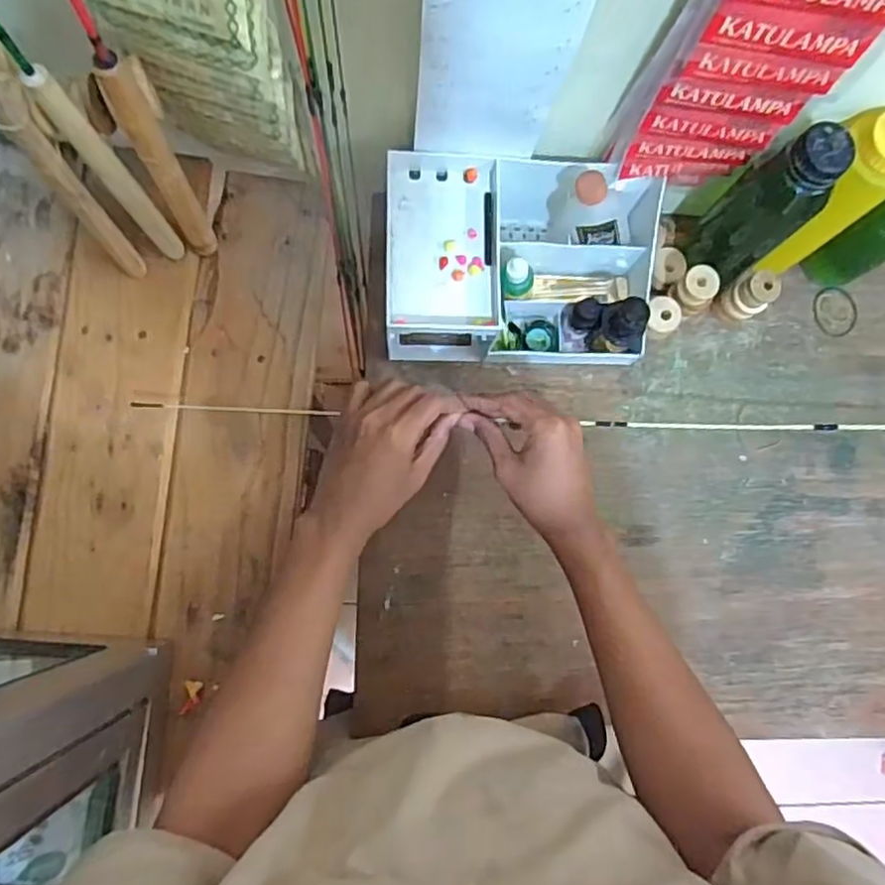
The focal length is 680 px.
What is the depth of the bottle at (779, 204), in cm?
57.0
